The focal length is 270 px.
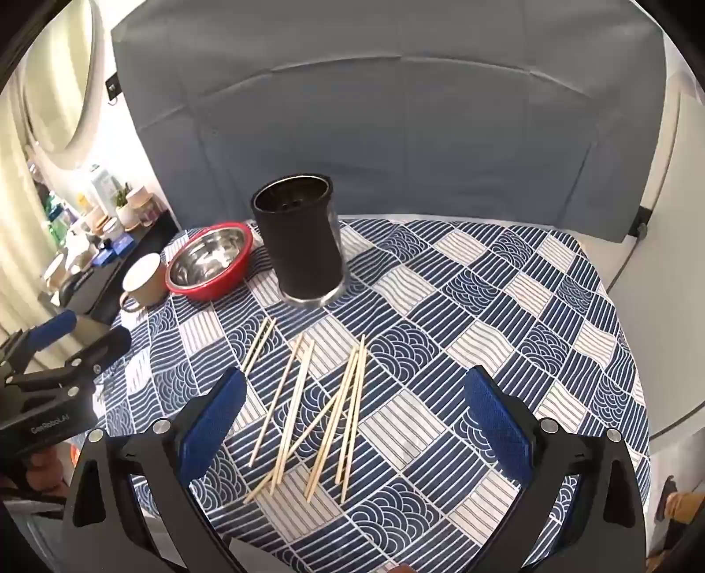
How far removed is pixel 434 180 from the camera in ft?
1.476

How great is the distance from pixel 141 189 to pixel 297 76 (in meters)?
0.471

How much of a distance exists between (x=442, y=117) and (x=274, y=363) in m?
0.454

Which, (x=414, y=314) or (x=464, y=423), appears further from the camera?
(x=414, y=314)

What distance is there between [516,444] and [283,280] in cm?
35.8

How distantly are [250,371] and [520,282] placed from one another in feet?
1.443

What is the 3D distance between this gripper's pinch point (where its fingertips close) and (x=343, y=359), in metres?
0.218

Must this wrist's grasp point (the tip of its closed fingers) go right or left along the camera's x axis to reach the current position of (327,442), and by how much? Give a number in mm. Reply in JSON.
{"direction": "left", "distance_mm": 28}

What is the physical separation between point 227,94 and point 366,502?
0.635 metres

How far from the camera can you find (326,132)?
406 mm

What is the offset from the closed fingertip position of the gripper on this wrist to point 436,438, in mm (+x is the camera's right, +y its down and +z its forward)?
(93, 124, 131)

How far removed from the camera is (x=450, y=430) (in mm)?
264

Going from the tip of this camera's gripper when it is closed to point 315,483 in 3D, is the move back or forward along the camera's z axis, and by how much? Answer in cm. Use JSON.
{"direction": "forward", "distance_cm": 10.6}

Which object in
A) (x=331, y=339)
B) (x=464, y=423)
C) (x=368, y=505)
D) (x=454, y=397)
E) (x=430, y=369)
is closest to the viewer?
(x=368, y=505)

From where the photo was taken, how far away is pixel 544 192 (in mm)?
409

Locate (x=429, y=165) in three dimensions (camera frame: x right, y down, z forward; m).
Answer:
(0.138, -0.226, 0.428)

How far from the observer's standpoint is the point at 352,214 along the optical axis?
538 millimetres

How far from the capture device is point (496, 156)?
0.385m

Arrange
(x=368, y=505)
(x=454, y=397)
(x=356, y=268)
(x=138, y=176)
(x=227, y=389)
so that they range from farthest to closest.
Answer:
(x=138, y=176) → (x=356, y=268) → (x=454, y=397) → (x=368, y=505) → (x=227, y=389)

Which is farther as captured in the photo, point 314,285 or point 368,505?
point 314,285

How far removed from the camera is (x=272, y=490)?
232mm

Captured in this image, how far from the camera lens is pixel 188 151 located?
446 millimetres

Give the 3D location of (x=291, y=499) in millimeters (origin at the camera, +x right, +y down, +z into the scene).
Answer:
(-65, 223, 226)

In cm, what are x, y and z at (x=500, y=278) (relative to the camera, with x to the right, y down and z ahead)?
(24.5, -2.4, 39.8)

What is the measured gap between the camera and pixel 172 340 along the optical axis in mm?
381

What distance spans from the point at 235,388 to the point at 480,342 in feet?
1.051

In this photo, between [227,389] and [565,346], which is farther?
[565,346]
